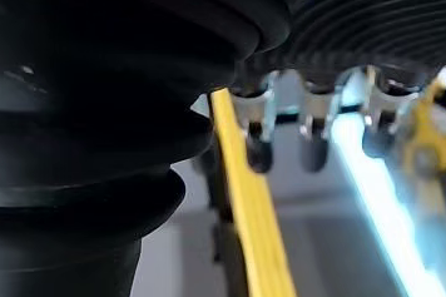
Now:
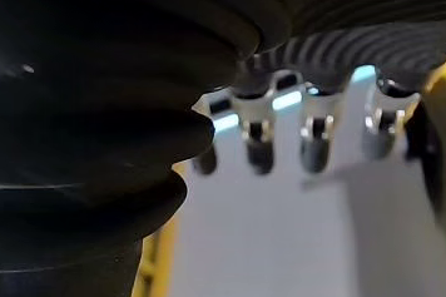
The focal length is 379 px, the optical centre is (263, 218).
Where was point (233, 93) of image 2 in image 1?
on the gripper
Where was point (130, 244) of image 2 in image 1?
on the gripper
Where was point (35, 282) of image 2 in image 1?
on the gripper
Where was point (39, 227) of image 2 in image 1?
on the gripper
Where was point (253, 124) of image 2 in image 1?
on the gripper
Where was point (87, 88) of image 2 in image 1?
on the gripper
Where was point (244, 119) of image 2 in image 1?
on the gripper
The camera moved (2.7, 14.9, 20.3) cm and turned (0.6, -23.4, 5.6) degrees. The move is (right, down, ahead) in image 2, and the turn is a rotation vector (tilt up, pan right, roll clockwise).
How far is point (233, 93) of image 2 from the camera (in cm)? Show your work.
In image 1: it moves with the camera, so can't triangulate
Estimated depth ≈ 14.1 cm
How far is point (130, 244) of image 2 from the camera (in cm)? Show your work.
In image 1: it moves with the camera, so can't triangulate
Estimated depth ≈ 6.5 cm
